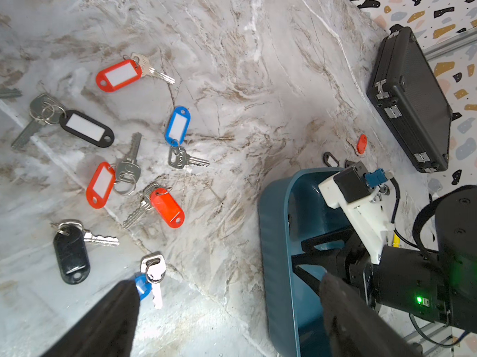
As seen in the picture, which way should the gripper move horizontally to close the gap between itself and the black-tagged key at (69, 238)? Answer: left
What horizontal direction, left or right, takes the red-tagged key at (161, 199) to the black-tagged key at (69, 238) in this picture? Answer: left
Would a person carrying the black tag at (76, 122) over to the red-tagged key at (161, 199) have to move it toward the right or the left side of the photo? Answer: right
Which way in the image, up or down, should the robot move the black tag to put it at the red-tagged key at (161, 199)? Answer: down
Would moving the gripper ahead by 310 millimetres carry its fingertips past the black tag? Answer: Yes
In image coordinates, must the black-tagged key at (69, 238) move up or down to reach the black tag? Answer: up
